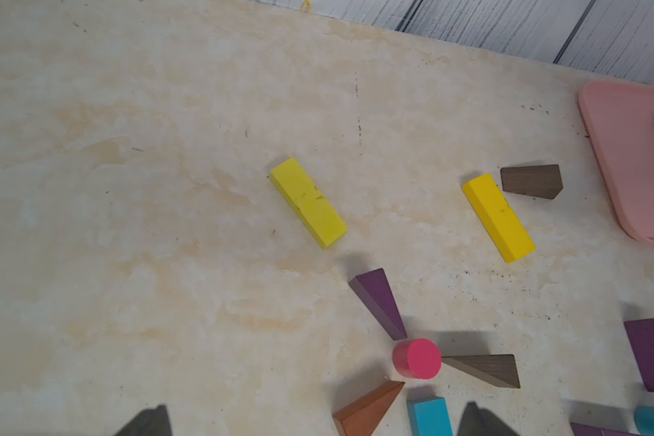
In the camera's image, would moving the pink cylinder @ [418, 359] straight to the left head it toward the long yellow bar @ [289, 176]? Yes
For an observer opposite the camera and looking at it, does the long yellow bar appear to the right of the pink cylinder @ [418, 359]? Yes
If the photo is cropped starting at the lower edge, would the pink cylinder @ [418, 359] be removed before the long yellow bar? Yes
